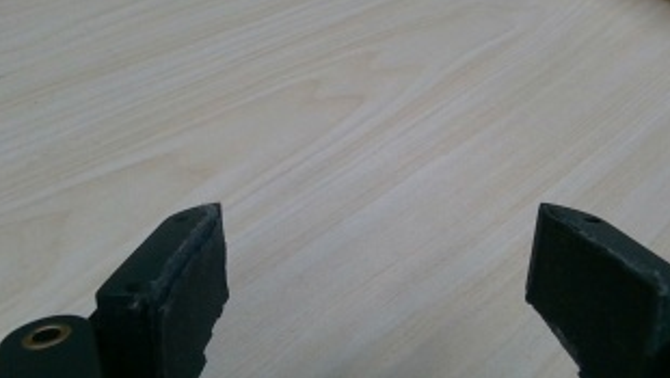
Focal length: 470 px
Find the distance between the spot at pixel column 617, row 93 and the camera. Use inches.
9.4 inches

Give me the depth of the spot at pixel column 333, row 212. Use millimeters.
182 millimeters

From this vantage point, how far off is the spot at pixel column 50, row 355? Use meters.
0.062 meters

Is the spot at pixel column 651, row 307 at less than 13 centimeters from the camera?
yep

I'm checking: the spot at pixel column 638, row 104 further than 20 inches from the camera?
nope

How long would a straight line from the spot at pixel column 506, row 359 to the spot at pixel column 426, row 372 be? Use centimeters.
2.7 centimeters

